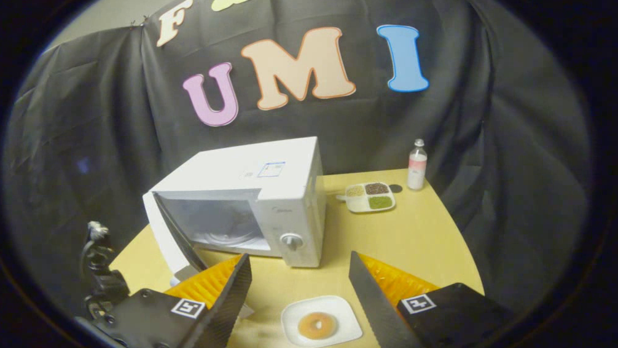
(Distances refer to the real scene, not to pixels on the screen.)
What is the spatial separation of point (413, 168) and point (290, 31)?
67.2 centimetres

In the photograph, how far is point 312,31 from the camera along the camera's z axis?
496 mm

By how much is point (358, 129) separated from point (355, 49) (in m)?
0.330

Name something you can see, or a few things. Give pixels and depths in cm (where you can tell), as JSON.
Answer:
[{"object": "table", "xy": [420, 238], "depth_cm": 43.0}, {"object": "dial", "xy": [291, 241], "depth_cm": 34.8}, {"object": "bottle", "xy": [416, 164], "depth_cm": 56.6}, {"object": "plate", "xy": [348, 328]}, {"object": "sectioned tray", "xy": [370, 196], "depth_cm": 62.2}, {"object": "microwave", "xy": [266, 195], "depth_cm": 31.5}]

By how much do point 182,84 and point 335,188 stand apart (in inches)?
33.40

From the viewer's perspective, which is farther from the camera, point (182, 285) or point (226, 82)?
point (226, 82)

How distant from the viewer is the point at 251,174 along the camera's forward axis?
0.389m

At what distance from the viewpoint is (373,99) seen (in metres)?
0.616

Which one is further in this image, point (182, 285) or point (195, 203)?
point (195, 203)

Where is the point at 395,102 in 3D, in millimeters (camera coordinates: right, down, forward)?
(307, -285, 606)

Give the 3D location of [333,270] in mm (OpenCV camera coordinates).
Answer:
(59, 254, 405)

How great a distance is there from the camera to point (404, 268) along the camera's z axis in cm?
36.2

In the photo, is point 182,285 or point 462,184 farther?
point 462,184

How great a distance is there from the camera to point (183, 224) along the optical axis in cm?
46.9

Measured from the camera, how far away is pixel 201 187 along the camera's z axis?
0.370 m

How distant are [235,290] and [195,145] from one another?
926 millimetres

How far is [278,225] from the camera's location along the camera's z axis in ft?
1.126

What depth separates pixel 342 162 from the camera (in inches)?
30.26
